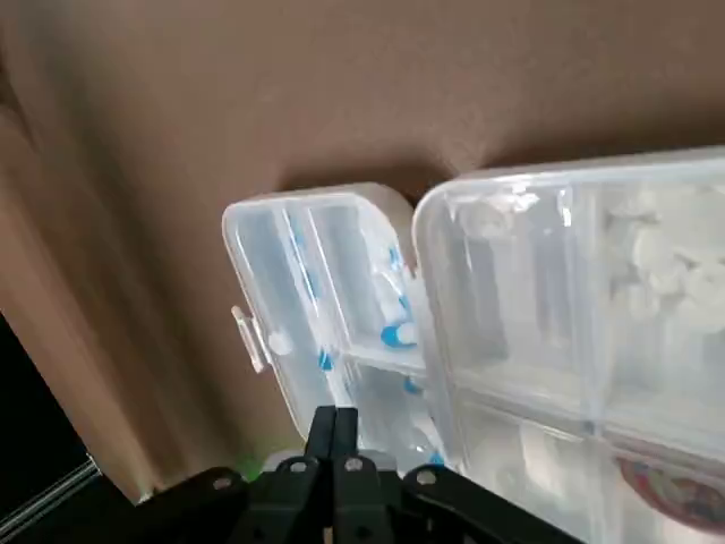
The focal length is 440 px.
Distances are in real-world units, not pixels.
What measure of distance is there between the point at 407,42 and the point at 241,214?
83mm

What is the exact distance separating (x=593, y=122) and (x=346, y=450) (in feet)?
0.32

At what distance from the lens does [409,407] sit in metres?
0.16

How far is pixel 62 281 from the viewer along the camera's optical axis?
0.44m

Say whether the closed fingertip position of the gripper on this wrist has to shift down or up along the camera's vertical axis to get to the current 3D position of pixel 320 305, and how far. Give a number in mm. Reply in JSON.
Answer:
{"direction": "up", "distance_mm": 43}

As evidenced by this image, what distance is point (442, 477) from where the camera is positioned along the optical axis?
0.10m

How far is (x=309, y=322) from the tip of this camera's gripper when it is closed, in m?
0.04

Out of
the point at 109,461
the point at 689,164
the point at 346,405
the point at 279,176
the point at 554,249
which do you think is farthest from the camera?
the point at 109,461

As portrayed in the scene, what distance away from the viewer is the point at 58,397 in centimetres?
98.0

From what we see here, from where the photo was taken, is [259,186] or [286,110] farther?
[259,186]

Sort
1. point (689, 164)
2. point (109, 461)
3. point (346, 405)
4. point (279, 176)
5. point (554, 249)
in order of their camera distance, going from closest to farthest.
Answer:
point (689, 164) < point (554, 249) < point (279, 176) < point (346, 405) < point (109, 461)

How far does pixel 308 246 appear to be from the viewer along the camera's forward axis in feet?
0.51

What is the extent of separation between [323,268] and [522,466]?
0.285 ft

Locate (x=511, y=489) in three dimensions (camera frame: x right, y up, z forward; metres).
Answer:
(0.043, -0.062, 0.126)

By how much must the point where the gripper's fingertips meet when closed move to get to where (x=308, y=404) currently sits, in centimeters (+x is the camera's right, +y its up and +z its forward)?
(-1.6, -0.3, 3.7)

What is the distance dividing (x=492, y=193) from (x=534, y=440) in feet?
0.21

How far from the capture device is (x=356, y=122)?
0.12 metres

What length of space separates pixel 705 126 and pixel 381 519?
0.09m

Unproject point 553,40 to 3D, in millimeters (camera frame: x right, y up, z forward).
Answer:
(36, 44, 83)

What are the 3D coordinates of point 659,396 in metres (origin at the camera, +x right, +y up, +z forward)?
(0.059, -0.024, 0.087)

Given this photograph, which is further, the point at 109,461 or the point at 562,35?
the point at 109,461

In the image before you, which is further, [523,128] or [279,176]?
[279,176]

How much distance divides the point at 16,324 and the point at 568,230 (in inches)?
42.76

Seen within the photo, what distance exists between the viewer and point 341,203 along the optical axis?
129 mm

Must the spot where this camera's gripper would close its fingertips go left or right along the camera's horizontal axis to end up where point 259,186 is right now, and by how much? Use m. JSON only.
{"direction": "left", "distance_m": 0.030}

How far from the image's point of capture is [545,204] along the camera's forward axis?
0.09 m

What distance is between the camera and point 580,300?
0.09m
